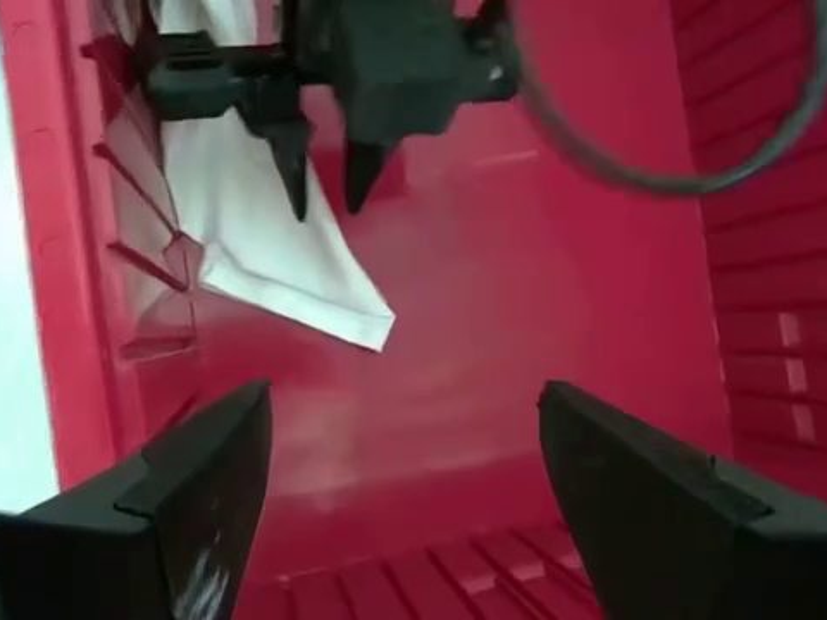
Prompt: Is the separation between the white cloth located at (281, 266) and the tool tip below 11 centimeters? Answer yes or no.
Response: no

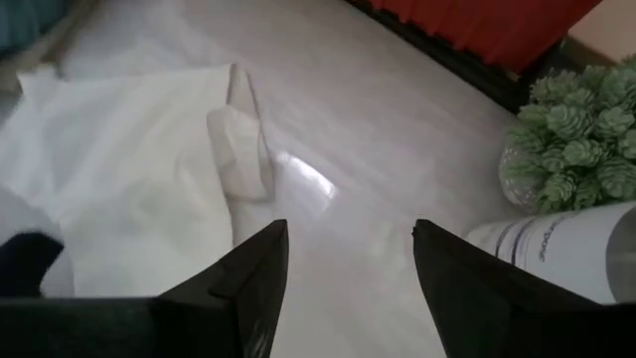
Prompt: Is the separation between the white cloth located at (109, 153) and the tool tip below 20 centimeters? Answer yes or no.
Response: no

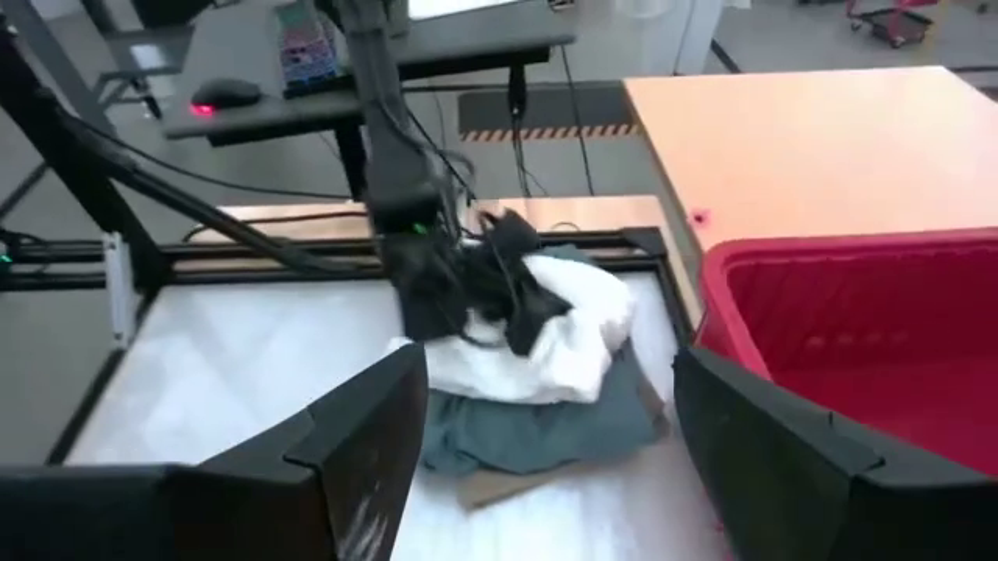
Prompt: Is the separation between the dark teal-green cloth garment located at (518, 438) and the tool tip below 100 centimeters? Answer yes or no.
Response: yes

